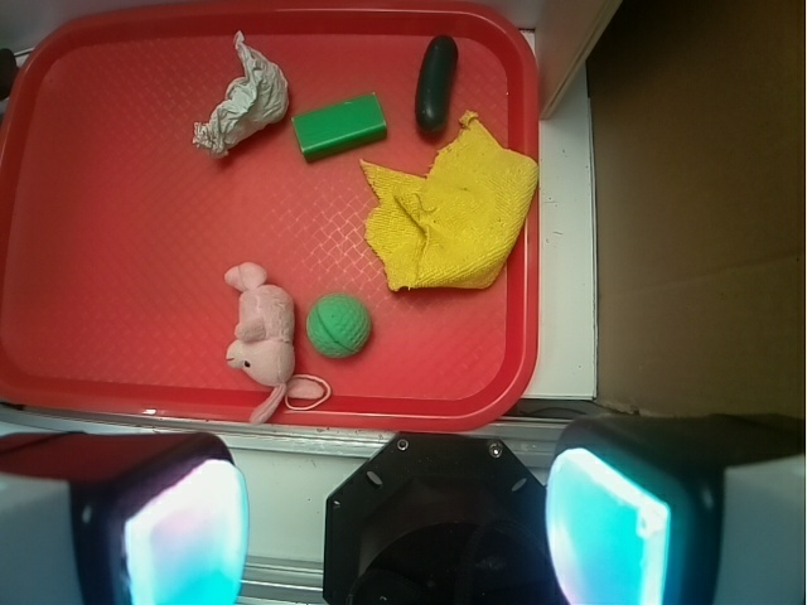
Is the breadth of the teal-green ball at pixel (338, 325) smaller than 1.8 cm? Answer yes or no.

no

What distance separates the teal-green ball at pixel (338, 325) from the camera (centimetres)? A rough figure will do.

24 cm

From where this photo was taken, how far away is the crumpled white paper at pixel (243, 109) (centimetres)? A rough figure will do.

25 cm

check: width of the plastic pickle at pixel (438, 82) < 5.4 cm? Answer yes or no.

yes

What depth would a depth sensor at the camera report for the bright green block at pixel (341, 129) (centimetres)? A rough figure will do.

26 cm

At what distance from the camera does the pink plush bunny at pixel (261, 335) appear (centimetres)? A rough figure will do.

24 cm

